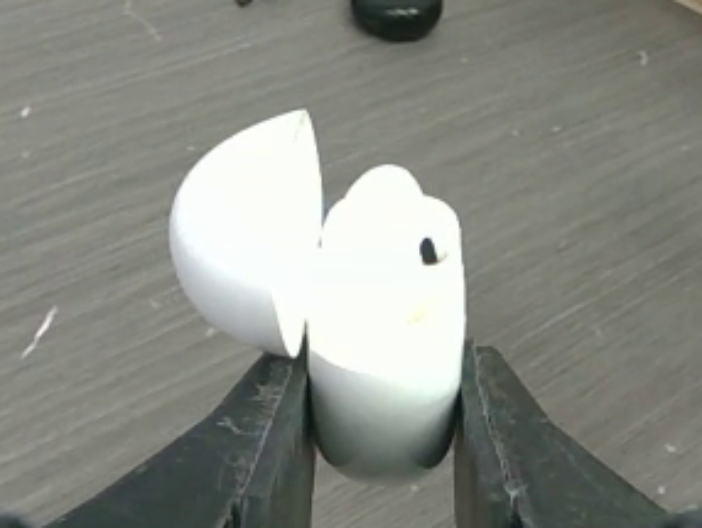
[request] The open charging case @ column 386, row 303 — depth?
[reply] around 0.12 meters
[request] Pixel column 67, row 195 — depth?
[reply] around 0.40 meters
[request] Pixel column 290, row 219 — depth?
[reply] around 0.12 meters
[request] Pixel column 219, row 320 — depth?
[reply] around 0.12 meters
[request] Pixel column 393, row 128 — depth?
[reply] around 0.45 meters
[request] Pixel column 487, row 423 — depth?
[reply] around 0.11 meters
